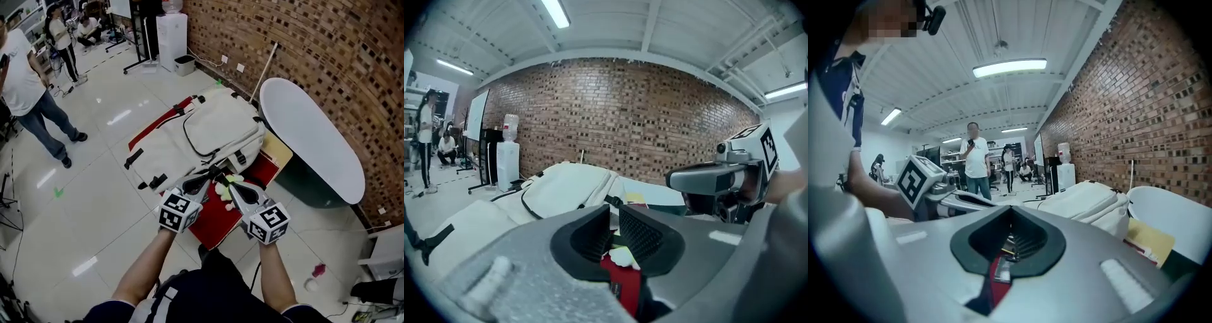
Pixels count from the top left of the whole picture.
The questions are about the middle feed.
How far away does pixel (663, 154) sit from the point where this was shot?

Around 133.6 centimetres.

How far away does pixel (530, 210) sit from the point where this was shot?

Around 25.7 centimetres.

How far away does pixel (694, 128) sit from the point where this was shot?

Around 121.5 centimetres.

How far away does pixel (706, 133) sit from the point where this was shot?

Around 119.4 centimetres.

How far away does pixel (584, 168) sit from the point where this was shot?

Around 42.0 centimetres.

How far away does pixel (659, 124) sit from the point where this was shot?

Around 128.1 centimetres.

